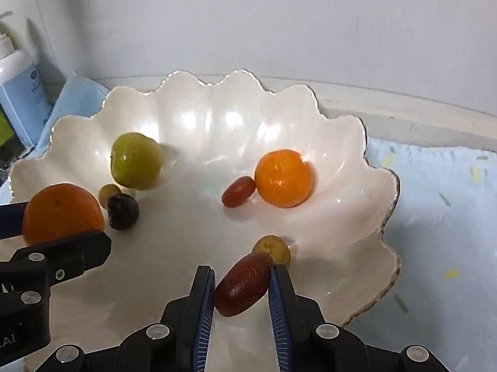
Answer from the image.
* **the dark red oval fruit seen at column 246, row 280 measured length (centimeters):** 3
* **the bowl range from camera (centimeters):** 28
* **measured distance the bowl seen at column 213, row 132 to the dark red oval fruit seen at column 246, row 280 (centimeters):** 19
